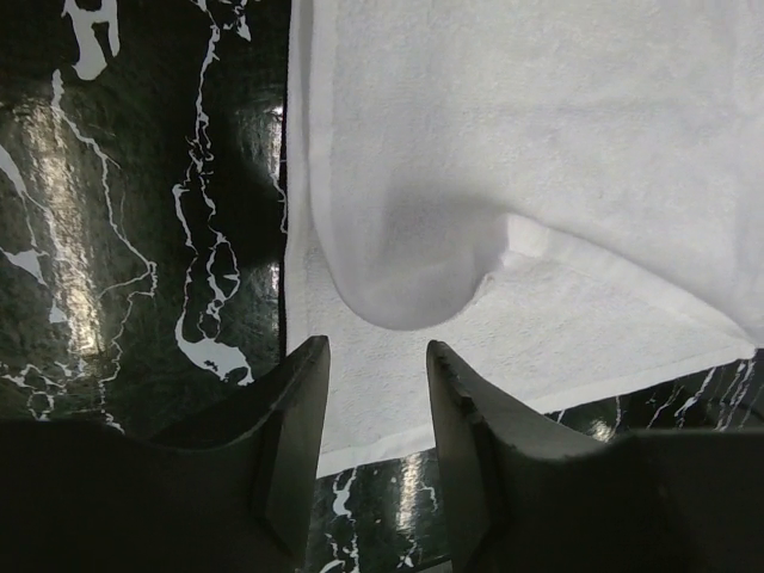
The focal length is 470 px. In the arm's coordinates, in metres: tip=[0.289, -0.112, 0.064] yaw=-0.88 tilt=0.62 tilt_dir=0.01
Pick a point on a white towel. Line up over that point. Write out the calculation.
White towel: pixel (527, 179)
Spot straight below the gripper: (326, 291)
Gap right in the image ≈ 0.096 m
Gap up in the image ≈ 0.041 m
Image right, in the arm's axes = (cos(yaw), sin(yaw)) = (cos(-0.88), sin(-0.88)) = (0.637, -0.771)
Image up, in the arm's axes = (-sin(yaw), cos(yaw)) = (0.771, 0.637)
Move = gap right × image right + gap up × image up = 0.096 × (0.637, -0.771) + 0.041 × (0.771, 0.637) = (0.093, -0.048) m
New position = tip + move = (0.289, -0.112) + (0.093, -0.048) = (0.382, -0.160) m
Distance to move = √(0.093² + (-0.048)²) = 0.105 m
Lined up before moving (within 0.02 m)? 0.105 ≥ 0.02, so no
